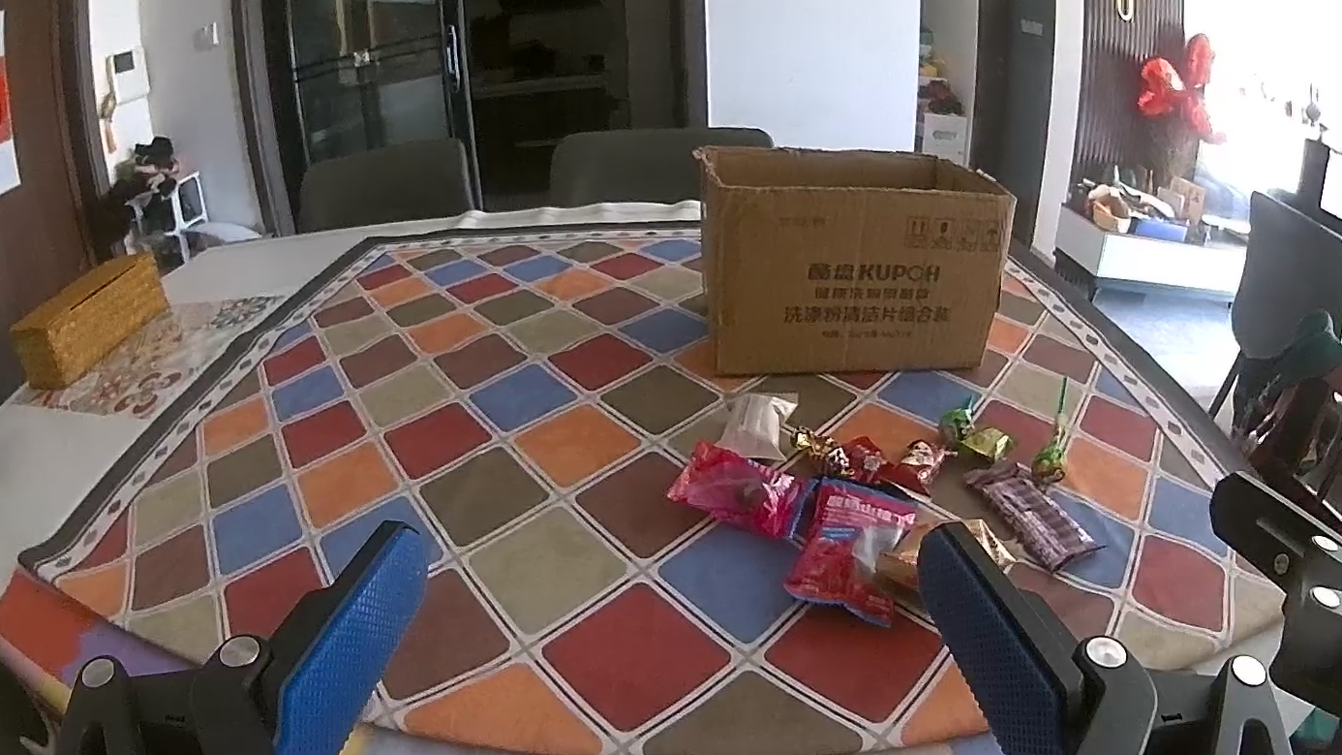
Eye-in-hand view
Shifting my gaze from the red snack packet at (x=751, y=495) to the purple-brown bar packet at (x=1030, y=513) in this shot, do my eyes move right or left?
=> Right.
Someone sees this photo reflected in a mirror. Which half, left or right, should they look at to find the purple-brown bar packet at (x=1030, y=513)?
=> Left.
